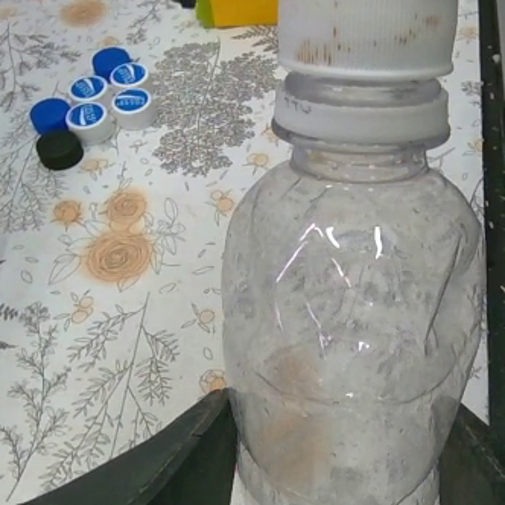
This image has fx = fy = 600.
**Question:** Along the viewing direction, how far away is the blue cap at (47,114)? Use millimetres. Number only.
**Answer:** 432

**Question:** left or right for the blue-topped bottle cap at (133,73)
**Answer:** left

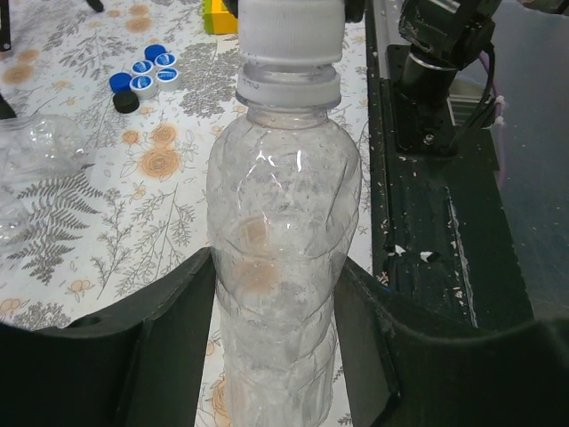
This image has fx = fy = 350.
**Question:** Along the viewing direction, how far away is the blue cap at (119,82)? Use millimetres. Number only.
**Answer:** 441

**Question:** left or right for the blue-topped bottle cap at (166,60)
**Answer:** left

